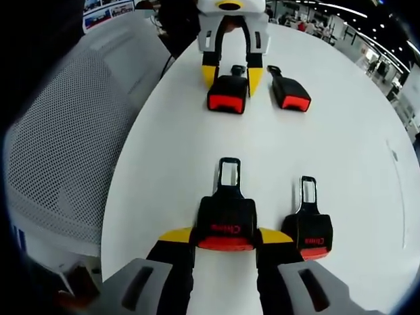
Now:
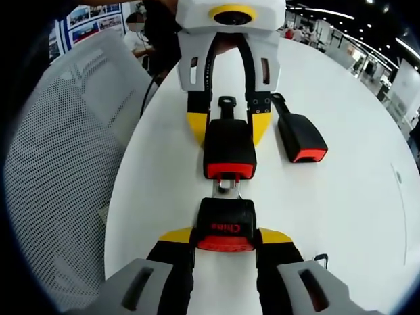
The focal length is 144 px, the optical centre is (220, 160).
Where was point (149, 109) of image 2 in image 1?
[169, 71]
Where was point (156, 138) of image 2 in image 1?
[174, 91]
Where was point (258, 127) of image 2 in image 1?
[253, 78]
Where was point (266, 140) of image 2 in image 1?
[260, 93]
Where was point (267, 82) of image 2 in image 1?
[259, 47]
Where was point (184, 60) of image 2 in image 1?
[202, 32]
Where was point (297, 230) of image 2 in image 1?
[285, 157]
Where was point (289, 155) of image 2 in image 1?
[279, 103]
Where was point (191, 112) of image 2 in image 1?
[205, 65]
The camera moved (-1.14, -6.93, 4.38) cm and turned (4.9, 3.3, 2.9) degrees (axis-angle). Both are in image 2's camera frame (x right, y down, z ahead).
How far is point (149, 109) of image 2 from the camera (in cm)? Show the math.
Match in image 1: (169, 71)
Lens distortion: too large to triangulate
Estimated depth ~ 22.6 cm
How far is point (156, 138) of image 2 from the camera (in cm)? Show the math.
Match in image 1: (174, 91)
Lens distortion: too large to triangulate
Estimated depth ~ 18.9 cm
